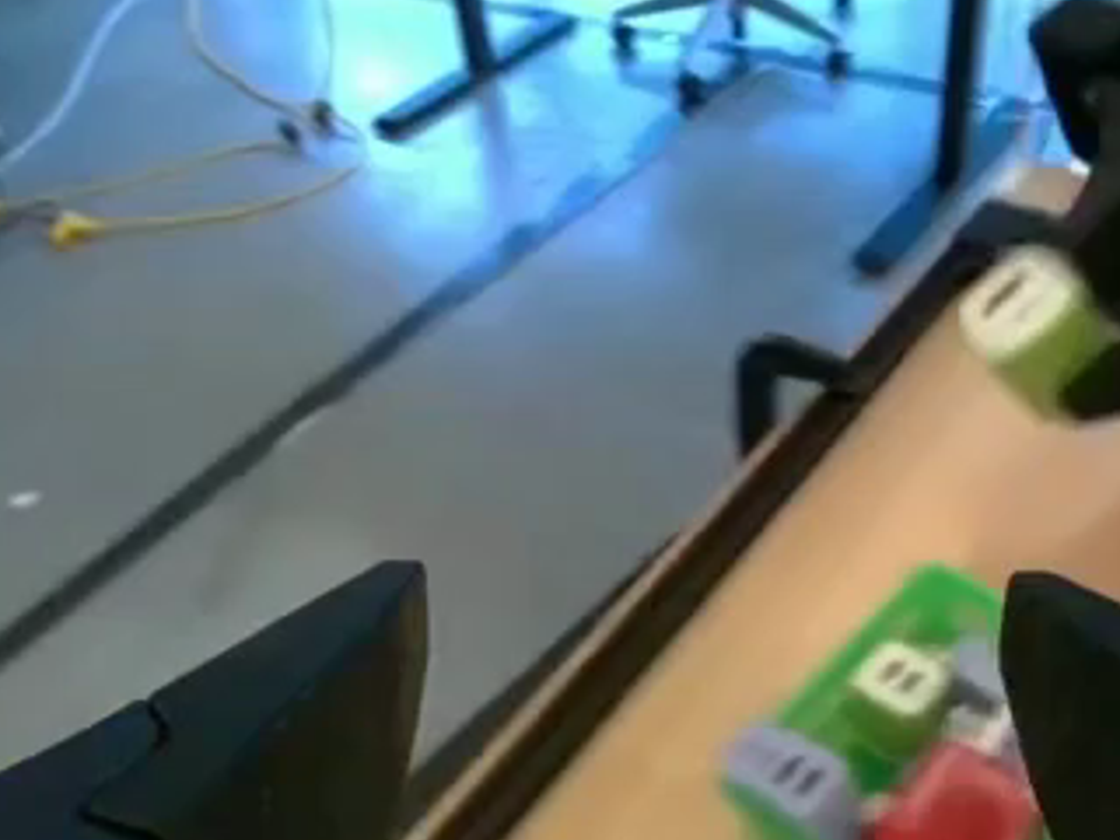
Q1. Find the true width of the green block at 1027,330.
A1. 3.7 centimetres

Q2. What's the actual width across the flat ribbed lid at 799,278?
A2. not visible

